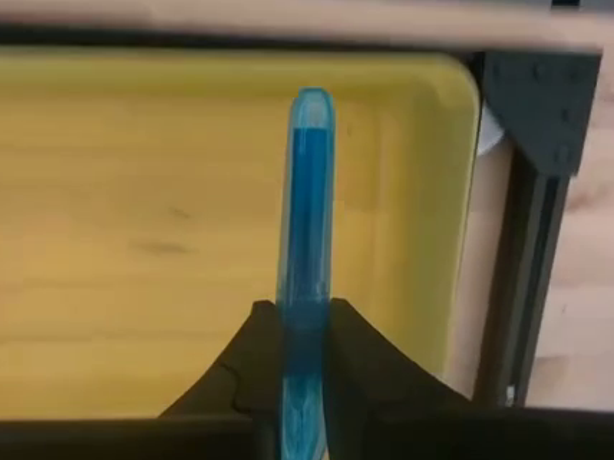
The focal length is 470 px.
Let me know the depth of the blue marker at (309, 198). The blue marker at (309, 198) sits 4.1 inches from the camera.
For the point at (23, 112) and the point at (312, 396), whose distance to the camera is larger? In this photo, of the point at (23, 112) and the point at (312, 396), the more distant one is the point at (23, 112).
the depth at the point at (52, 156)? From the viewpoint of this photo, the point at (52, 156) is 8.3 inches away.
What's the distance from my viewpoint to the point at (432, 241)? The point at (432, 241) lies at roughly 9.3 inches from the camera.
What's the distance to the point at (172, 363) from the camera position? The camera sees the point at (172, 363) at a depth of 9.8 inches.
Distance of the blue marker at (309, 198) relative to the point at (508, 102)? The vector from the point at (508, 102) to the blue marker at (309, 198) has a length of 7.1 inches.
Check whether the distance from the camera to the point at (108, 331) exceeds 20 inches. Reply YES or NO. NO
